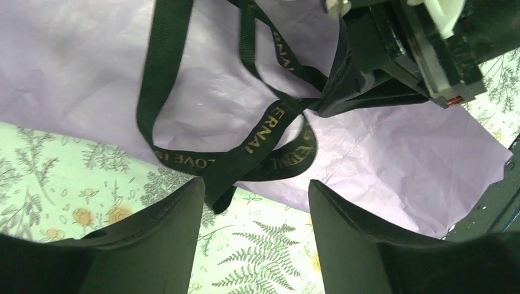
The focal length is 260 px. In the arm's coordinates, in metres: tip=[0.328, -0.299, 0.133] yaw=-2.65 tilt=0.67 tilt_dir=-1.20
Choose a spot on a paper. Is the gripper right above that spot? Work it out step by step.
Paper: pixel (410, 159)
Where the gripper would land: (251, 160)
Offset right in the picture ≈ 0.139 m
Offset up in the picture ≈ -0.006 m
Picture right, in the arm's axes = (cos(yaw), sin(yaw)) = (cos(-2.65), sin(-2.65)) = (-0.882, -0.472)
Picture up, in the arm's axes = (-sin(yaw), cos(yaw)) = (0.472, -0.882)
Move = offset right × picture right + offset up × picture up = 0.139 × (-0.882, -0.472) + (-0.006) × (0.472, -0.882) = (-0.125, -0.060) m
Target = tip + move = (0.328, -0.299) + (-0.125, -0.060) = (0.203, -0.359) m
Length of the move = √((-0.125)² + (-0.060)²) = 0.139 m
Lined up (within 0.02 m)? 0.139 ≥ 0.02, so no
